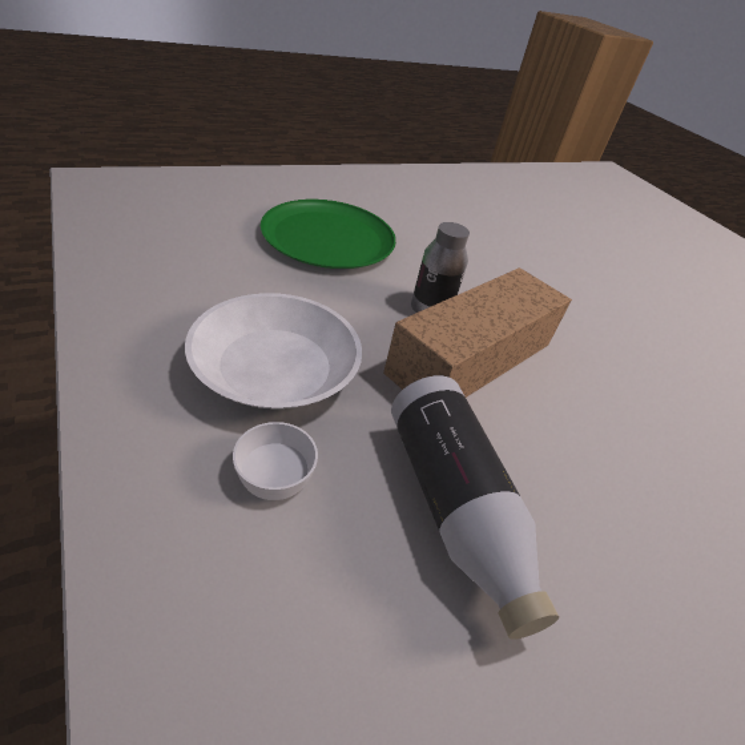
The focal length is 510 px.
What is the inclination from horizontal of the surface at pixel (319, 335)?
44°
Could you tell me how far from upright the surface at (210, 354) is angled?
45°
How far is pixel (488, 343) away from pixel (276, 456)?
7 inches
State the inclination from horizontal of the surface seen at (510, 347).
90°
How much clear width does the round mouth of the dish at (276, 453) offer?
2 inches
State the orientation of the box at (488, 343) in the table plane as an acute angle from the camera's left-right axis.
42°
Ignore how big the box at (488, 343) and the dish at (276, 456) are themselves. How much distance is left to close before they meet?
4 inches
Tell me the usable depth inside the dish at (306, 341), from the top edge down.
1 inch
